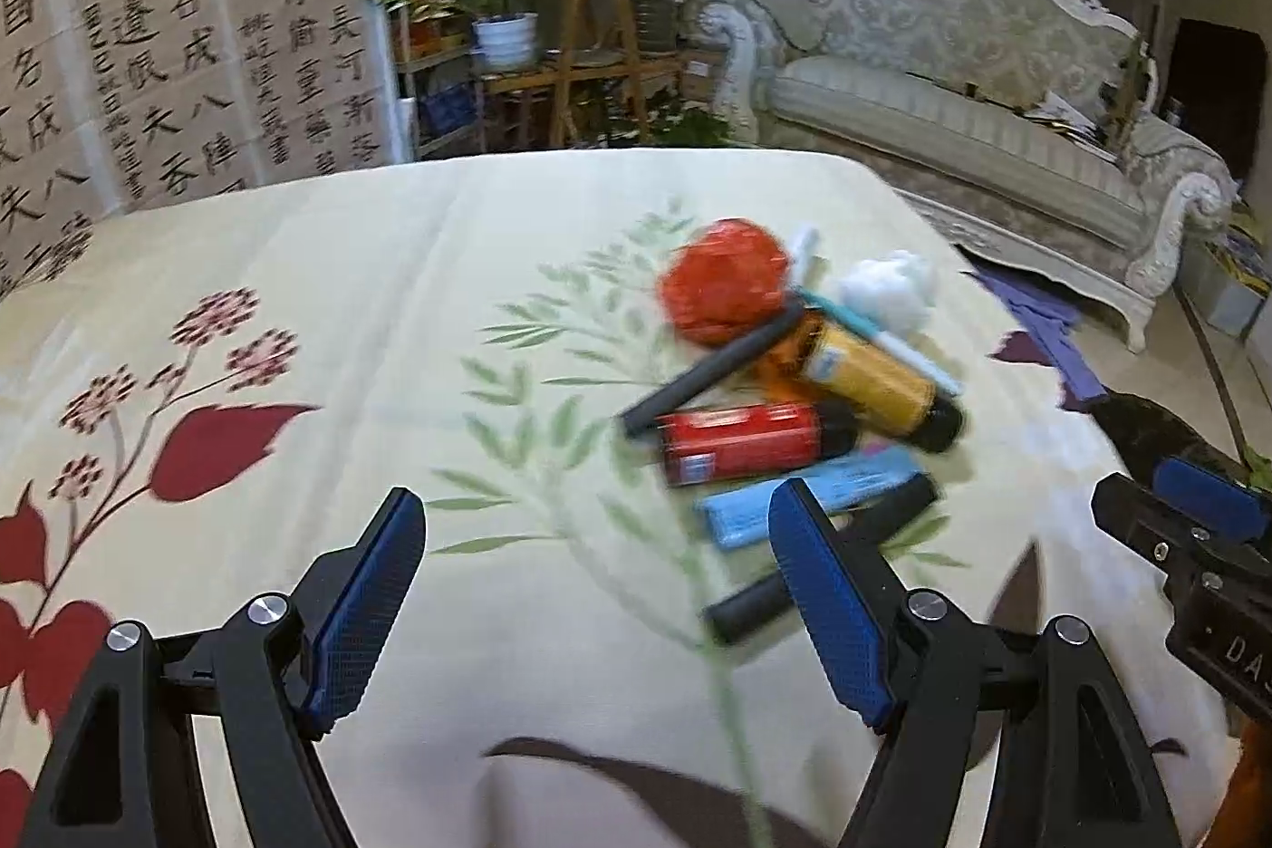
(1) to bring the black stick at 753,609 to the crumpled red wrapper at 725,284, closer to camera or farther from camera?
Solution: farther
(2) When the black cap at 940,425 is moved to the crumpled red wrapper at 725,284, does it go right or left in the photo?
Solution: left
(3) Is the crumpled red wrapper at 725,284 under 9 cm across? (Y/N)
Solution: Y
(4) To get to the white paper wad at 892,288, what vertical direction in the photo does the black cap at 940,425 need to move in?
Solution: up
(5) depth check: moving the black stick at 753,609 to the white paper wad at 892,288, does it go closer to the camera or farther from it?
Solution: farther
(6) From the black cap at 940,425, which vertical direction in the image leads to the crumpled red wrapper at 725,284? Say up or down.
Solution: up
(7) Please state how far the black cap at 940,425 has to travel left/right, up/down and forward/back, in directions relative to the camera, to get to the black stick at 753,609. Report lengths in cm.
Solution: left by 8.4 cm, then down by 4.4 cm, then back by 3.8 cm
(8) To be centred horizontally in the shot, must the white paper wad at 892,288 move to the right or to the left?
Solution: left
